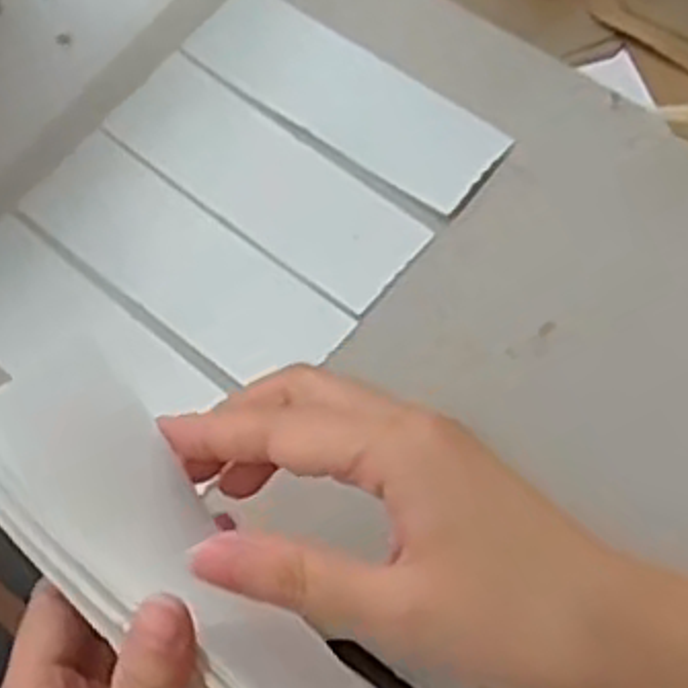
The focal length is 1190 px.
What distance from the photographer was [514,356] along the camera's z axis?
0.493 meters

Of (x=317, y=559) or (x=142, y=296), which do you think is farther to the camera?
(x=142, y=296)

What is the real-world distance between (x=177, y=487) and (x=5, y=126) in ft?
0.776

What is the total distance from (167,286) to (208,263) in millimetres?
20

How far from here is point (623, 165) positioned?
1.698 feet

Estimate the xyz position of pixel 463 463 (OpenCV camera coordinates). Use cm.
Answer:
(3.1, 3.2, 32.3)

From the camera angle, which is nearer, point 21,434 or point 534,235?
point 21,434

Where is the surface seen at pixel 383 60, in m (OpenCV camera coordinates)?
(0.016, -0.127, 0.536)

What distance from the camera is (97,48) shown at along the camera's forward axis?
0.544 metres

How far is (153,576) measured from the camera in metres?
0.334

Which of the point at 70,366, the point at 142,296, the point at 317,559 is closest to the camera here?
the point at 317,559

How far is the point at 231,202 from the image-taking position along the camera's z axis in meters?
0.507

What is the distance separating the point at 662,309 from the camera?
49.4cm

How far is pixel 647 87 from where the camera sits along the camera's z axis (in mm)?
547

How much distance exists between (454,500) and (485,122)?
251 mm

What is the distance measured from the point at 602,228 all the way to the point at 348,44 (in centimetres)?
14.0

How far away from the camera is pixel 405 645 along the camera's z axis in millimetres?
310

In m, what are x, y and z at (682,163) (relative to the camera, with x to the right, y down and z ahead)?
(0.142, -0.077, 0.523)

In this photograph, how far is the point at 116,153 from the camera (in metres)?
0.515

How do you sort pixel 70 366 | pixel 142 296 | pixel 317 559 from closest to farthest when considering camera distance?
1. pixel 317 559
2. pixel 70 366
3. pixel 142 296

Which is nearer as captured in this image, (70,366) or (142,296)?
(70,366)

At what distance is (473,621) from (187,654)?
0.255ft

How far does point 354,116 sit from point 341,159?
0.022 metres
